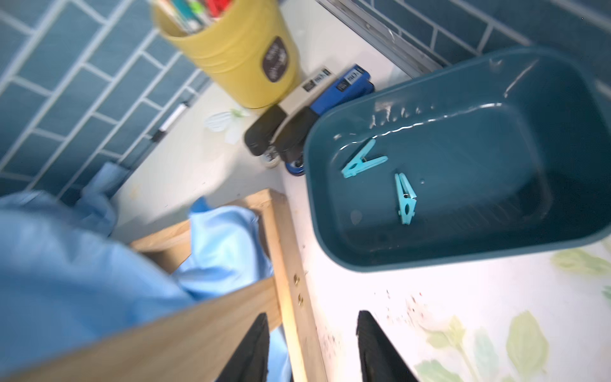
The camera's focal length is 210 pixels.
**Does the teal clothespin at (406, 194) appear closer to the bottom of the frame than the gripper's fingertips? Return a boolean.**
False.

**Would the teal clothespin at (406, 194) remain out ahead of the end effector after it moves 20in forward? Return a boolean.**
false

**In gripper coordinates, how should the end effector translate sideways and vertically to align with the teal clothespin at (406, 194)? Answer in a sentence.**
The sideways and vertical offset from the gripper's axis to the teal clothespin at (406, 194) is 4.6in right and 1.0in down.

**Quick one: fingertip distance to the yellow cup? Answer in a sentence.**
The yellow cup sits 9.2in from the gripper's fingertips.

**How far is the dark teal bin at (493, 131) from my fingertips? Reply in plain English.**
Straight-line range from the fingertips to the dark teal bin: 11.2in.

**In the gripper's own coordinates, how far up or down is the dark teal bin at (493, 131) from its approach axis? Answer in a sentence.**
In gripper coordinates, the vertical correction needed to align with the dark teal bin at (493, 131) is 1.6in up.

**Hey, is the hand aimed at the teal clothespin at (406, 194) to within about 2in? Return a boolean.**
false

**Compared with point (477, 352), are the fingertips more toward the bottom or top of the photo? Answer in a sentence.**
The fingertips are nearer the top of the photo than point (477, 352).

